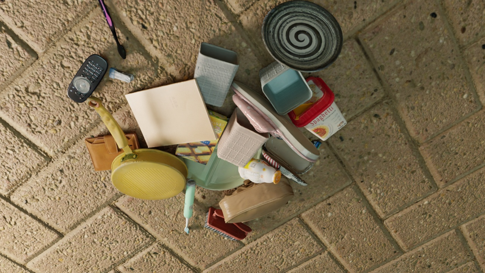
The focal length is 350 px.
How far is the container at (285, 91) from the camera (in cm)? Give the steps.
Edges: (270, 63), (297, 106)
Physical size across the view ≈ 11.8 cm
Size in the image = √((297 − 270)² + (106 − 63)²) = 51 px
Depth = focal length × physical size ÷ size in the image = 350 × 11.8 ÷ 51 = 81.0 cm
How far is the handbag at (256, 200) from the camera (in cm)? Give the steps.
Edges: (221, 210), (290, 184)
Physical size across the view ≈ 20.5 cm
Size in the image = √((290 − 221)² + (210 − 184)²) = 74 px
Depth = focal length × physical size ÷ size in the image = 350 × 20.5 ÷ 74 = 97.0 cm
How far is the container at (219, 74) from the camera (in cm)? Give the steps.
Edges: (222, 47), (206, 103)
Physical size across the view ≈ 13.5 cm
Size in the image = √((222 − 206)² + (103 − 47)²) = 58 px
Depth = focal length × physical size ÷ size in the image = 350 × 13.5 ÷ 58 = 81.5 cm
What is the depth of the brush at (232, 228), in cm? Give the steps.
Edges: (208, 210), (251, 231)
Physical size across the view ≈ 14.4 cm
Size in the image = √((251 − 208)² + (231 − 210)²) = 48 px
Depth = focal length × physical size ÷ size in the image = 350 × 14.4 ÷ 48 = 105.0 cm
